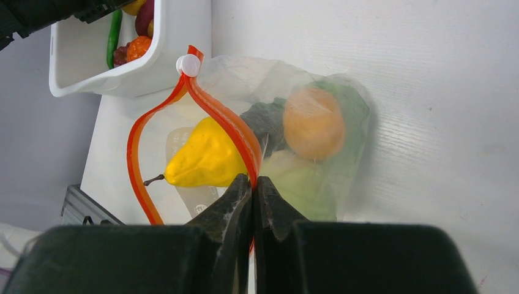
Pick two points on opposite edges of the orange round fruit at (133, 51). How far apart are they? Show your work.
Real span ≈ 5.9 cm
Opposite edges: (126, 59), (147, 37)
Span in pixels = √((147 - 126)² + (59 - 37)²) = 30 px
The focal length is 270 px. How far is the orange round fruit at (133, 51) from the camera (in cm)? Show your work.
Depth = focal length × real span / span in pixels = 270 × 5.9 / 30 = 53.1 cm
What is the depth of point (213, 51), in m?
0.48
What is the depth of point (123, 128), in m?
0.61
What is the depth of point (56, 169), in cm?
67.2
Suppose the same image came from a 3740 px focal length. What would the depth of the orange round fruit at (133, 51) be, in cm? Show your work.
Depth = focal length × real span / span in pixels = 3740 × 5.9 / 30 = 735.5 cm
